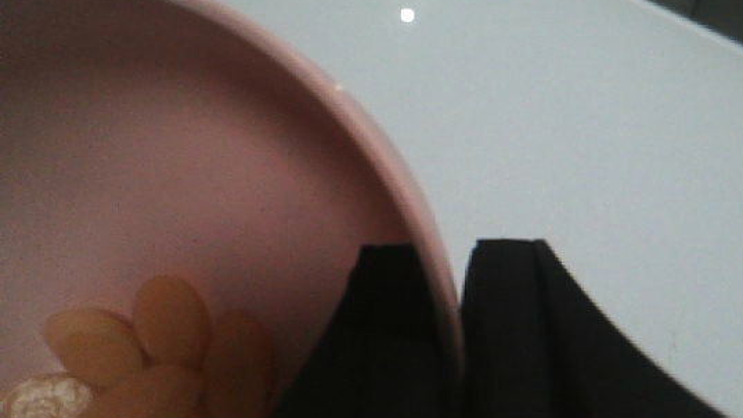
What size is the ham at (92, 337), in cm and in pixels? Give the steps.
Physical size ≈ 1.8 cm
Edge pixels: (80, 311), (113, 384)
Apparent size = √((113 − 80)² + (384 − 311)²) = 80 px
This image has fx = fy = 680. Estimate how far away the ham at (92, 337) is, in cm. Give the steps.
Depth = focal length × physical size ÷ apparent size = 680 × 1.8 ÷ 80 = 15.3 cm
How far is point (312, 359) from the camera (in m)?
0.09
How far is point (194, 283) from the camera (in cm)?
16.1
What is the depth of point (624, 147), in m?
0.47
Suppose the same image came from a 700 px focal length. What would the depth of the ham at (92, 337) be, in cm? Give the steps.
Depth = focal length × physical size ÷ apparent size = 700 × 1.8 ÷ 80 = 15.8 cm
